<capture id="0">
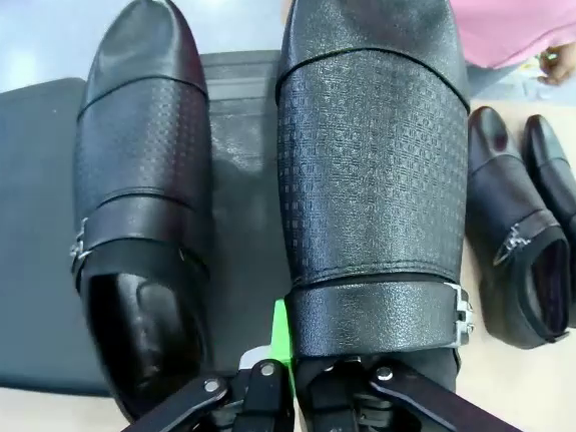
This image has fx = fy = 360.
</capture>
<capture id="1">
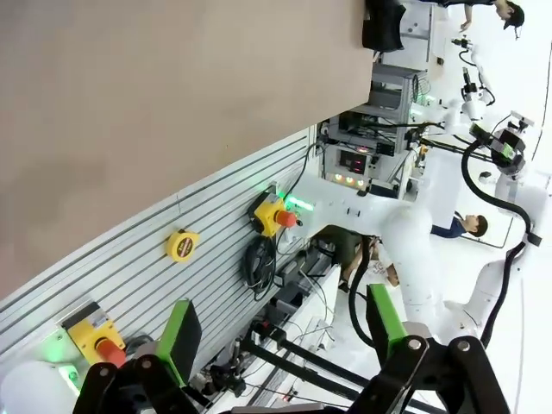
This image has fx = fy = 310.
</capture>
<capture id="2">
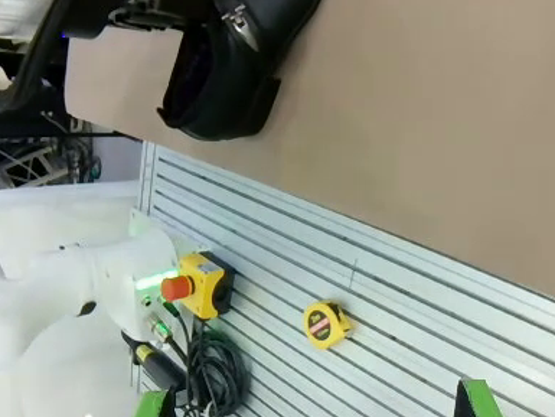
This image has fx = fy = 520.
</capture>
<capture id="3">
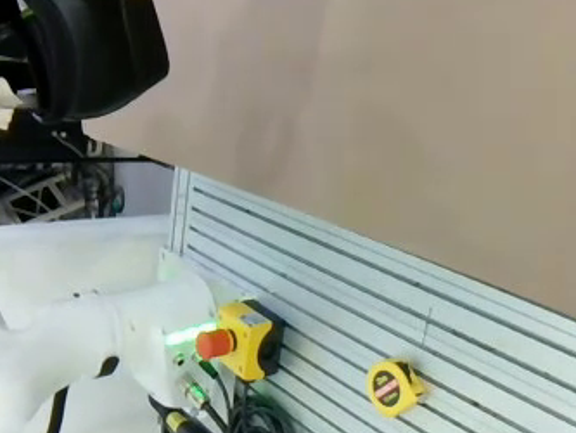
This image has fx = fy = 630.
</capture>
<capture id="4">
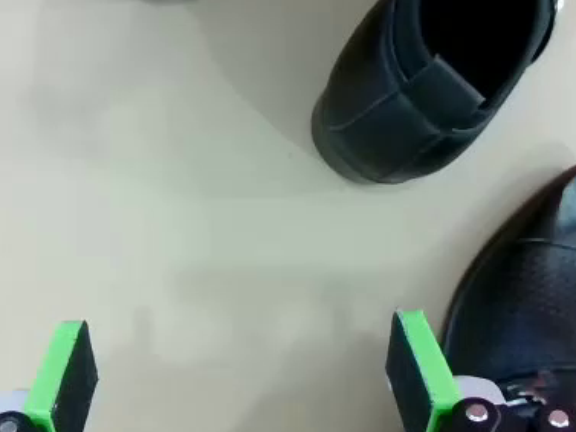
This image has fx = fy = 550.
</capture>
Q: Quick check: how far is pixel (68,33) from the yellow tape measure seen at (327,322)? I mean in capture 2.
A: About 17.6 inches
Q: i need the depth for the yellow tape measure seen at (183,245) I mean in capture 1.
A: About 22.3 inches
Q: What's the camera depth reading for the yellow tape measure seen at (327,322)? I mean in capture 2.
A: About 25.4 inches
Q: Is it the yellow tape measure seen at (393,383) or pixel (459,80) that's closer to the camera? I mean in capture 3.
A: Pixel (459,80)
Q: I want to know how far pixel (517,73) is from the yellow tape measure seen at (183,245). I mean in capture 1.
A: About 154.0 inches
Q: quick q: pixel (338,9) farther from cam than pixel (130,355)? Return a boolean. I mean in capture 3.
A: False
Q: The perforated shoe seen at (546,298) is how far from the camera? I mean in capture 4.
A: About 10.1 inches
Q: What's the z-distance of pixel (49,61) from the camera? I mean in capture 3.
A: About 15.9 inches
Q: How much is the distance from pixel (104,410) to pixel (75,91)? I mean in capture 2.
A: About 60.7 inches
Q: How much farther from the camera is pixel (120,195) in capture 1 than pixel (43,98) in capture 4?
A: 1.9 inches
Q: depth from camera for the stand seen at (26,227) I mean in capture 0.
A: About 8.9 inches
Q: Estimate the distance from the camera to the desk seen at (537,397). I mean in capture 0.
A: About 14.6 inches
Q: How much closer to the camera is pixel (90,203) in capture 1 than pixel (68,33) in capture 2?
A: 5.1 inches
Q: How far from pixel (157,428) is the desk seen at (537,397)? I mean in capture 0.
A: About 20.0 inches
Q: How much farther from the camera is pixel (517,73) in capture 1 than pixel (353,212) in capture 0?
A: 97.0 inches
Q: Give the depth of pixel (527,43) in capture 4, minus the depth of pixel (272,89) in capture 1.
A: -9.2 inches
